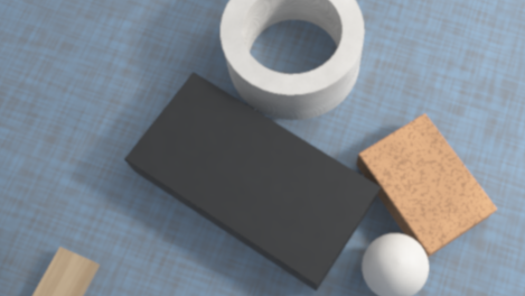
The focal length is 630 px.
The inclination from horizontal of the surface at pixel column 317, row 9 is 90°.
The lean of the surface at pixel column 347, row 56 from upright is 90°.
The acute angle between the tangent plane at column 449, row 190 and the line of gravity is 90°.
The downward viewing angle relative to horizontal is 69°.
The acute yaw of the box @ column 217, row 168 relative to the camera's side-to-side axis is 35°.
